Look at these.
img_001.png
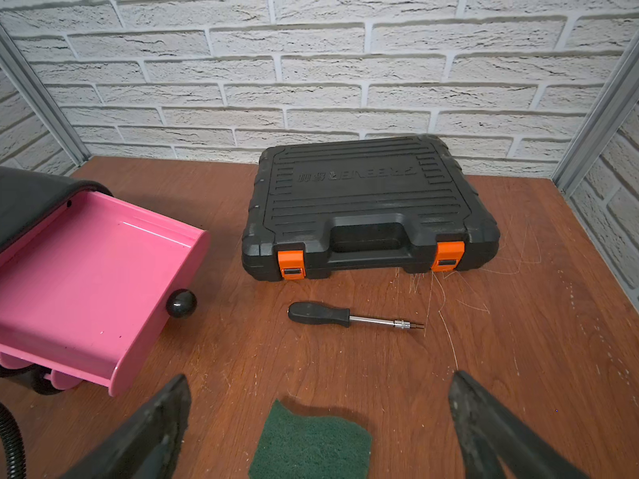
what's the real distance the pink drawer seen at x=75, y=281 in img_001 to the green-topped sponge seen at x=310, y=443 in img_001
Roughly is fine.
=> 30cm
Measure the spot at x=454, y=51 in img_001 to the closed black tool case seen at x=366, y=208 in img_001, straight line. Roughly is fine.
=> 30cm
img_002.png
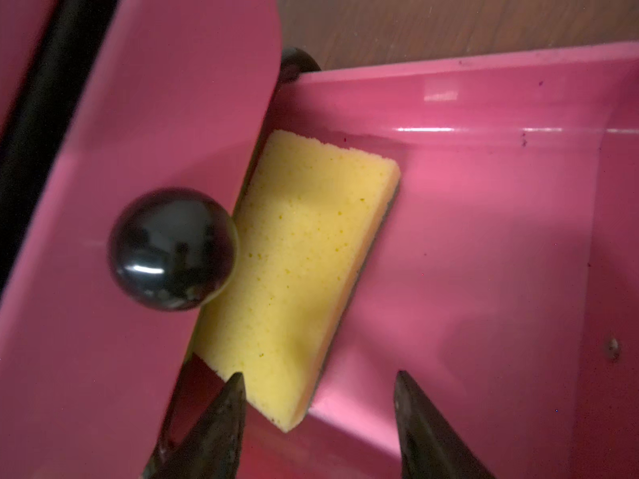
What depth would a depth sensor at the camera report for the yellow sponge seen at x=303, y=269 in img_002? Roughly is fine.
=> 12cm
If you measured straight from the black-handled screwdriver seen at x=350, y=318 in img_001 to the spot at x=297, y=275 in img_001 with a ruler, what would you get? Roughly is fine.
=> 10cm
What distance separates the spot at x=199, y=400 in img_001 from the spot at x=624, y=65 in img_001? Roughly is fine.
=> 75cm
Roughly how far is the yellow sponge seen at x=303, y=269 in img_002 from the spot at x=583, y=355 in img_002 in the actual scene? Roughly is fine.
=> 11cm
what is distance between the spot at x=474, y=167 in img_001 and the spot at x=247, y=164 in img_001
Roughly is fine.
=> 51cm
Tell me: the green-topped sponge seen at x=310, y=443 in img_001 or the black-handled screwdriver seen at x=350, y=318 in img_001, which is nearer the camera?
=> The green-topped sponge
